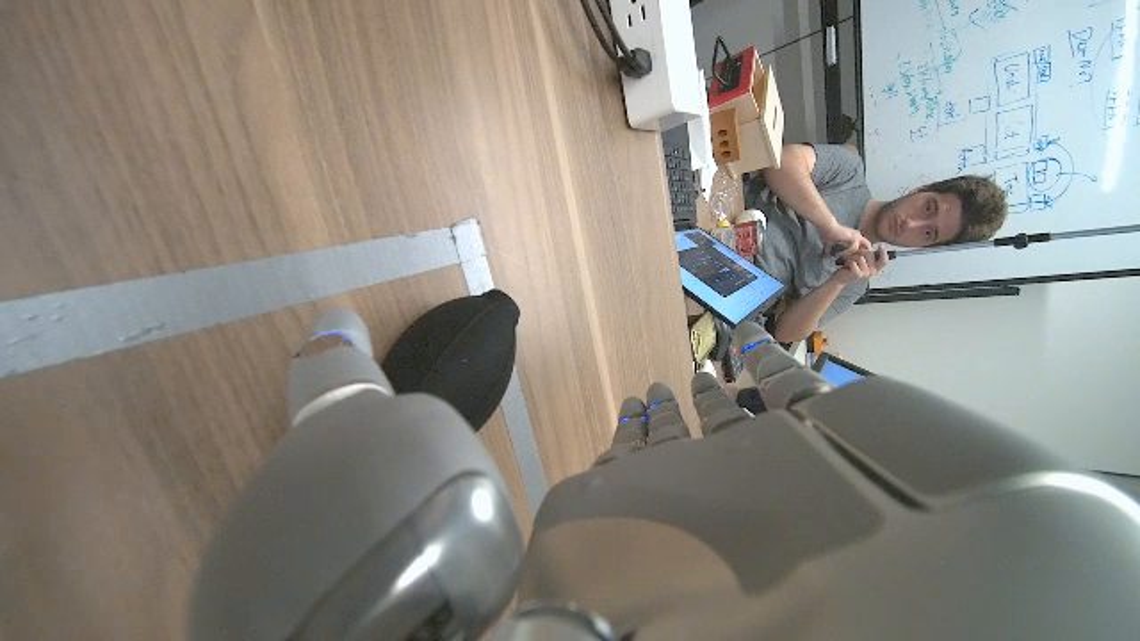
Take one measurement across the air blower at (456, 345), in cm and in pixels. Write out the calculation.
Actual size ≈ 4.7 cm
Opposite edges: (412, 323), (512, 372)
Apparent size = sqrt((512 - 412)^2 + (372 - 323)^2) = 111 px
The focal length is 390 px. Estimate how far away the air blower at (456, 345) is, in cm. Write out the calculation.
Distance = focal length * actual size / apparent size = 390 * 4.7 / 111 = 16.5 cm
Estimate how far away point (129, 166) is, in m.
0.13
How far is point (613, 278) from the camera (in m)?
0.34
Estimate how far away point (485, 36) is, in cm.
23.6
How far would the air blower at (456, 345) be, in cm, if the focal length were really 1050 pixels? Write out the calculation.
Distance = focal length * actual size / apparent size = 1050 * 4.7 / 111 = 44.5 cm
